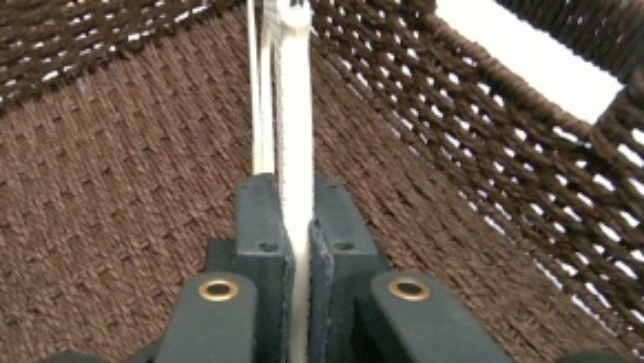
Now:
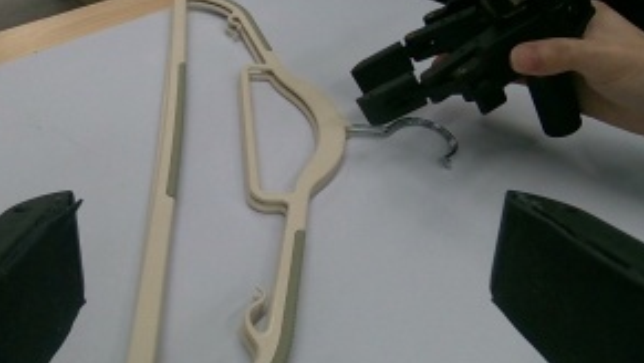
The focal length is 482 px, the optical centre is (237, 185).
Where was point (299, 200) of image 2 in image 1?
out of view
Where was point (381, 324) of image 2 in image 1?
out of view
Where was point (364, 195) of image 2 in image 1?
out of view
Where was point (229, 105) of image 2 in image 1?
out of view
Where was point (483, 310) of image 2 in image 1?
out of view
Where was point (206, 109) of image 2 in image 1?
out of view
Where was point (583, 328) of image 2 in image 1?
on the gripper
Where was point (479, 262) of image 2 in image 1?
out of view
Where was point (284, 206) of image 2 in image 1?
out of view
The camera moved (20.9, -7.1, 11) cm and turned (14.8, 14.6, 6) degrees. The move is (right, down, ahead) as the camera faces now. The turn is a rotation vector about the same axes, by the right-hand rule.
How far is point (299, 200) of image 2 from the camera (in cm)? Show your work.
Match in image 1: out of view, so can't triangulate
Estimated depth: about 28.3 cm
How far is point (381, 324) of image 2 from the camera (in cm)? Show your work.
Match in image 1: out of view, so can't triangulate
Estimated depth: about 23.4 cm
